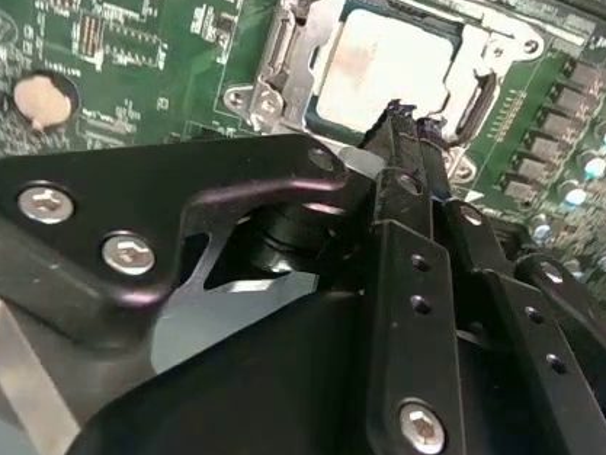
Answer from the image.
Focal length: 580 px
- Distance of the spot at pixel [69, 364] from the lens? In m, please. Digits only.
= 0.070
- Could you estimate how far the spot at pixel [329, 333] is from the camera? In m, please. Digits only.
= 0.079
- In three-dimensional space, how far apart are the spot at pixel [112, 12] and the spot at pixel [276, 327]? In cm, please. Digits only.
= 16.3
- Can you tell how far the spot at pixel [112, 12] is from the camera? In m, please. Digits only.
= 0.200
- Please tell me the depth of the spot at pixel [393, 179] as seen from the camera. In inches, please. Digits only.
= 4.7
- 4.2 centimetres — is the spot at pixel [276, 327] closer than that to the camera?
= no
